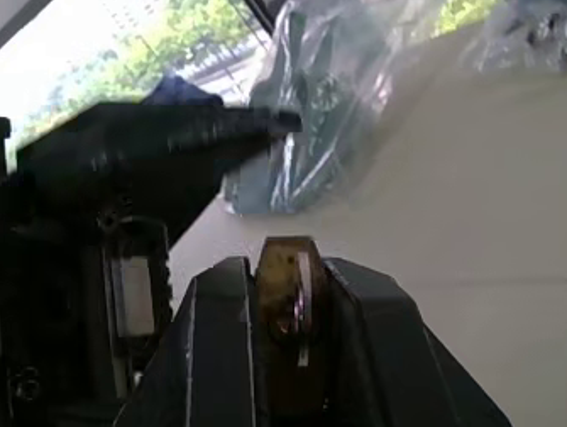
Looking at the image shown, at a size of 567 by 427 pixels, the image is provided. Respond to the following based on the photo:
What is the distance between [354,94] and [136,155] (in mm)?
495

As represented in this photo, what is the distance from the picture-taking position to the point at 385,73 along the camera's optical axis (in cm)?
60.8

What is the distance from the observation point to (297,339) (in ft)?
0.29

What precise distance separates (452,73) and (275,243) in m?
0.51

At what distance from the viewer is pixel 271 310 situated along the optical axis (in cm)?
9.0

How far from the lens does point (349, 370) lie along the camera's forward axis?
0.08m

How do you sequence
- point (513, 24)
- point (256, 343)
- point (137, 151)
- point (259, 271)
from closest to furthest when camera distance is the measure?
1. point (256, 343)
2. point (259, 271)
3. point (137, 151)
4. point (513, 24)

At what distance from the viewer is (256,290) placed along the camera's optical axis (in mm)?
92

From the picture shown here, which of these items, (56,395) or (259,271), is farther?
(56,395)

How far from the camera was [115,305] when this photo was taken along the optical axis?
0.488 ft

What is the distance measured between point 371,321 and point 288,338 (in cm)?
1.5

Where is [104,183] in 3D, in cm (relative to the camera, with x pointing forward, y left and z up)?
(13.5, 3.7, 0.6)

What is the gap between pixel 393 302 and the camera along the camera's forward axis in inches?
3.19

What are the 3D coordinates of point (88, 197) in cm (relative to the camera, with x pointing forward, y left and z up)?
(13.9, 4.1, 0.3)

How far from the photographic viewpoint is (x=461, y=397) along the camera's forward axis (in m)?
0.07

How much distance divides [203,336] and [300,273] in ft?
0.08

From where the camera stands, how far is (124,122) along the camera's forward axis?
0.13m

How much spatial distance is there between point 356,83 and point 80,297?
1.605ft

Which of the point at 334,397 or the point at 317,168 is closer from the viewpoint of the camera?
the point at 334,397

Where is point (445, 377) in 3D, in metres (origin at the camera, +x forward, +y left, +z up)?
(0.071, -0.017, -0.017)

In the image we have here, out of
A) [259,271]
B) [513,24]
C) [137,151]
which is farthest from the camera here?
[513,24]

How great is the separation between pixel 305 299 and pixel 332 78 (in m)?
0.54

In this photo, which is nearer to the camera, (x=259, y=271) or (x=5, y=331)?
(x=259, y=271)
